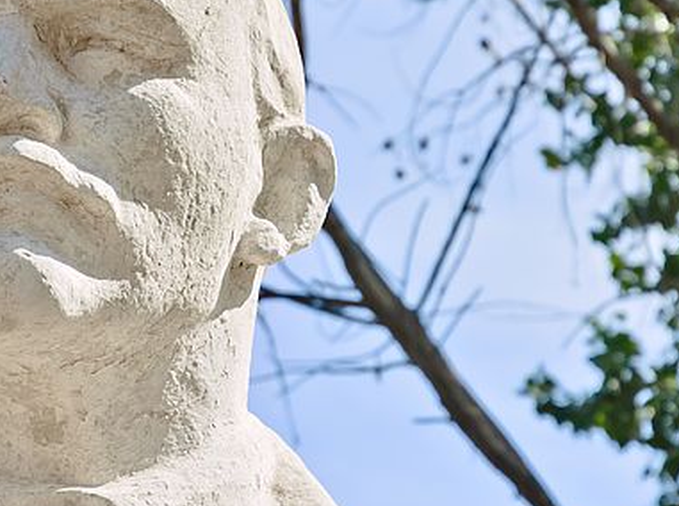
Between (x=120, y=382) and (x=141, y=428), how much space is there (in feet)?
0.26

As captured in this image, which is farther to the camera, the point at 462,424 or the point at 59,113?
the point at 462,424

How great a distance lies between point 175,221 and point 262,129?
582 mm

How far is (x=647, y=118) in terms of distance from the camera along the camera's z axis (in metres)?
16.1

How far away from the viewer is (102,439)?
6.81 meters

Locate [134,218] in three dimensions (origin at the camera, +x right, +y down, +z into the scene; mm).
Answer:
(-271, -46, 6688)

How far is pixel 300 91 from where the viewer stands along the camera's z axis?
752 cm

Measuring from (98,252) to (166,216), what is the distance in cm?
16

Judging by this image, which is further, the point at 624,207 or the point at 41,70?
the point at 624,207

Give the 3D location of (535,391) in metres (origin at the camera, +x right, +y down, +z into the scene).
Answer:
(0.64, 0.45, 16.53)

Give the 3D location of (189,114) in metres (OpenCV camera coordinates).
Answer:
(-0.20, -0.19, 6.82)

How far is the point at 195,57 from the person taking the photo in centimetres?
691

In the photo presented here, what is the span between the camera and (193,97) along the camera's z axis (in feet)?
22.5

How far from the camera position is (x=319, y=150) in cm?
749

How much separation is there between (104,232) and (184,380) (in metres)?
0.39

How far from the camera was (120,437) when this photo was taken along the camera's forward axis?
22.4ft

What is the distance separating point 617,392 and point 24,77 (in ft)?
32.3

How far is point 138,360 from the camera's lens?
686 cm

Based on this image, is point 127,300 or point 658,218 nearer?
point 127,300

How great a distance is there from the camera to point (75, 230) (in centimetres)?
662

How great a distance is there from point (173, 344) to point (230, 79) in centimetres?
39
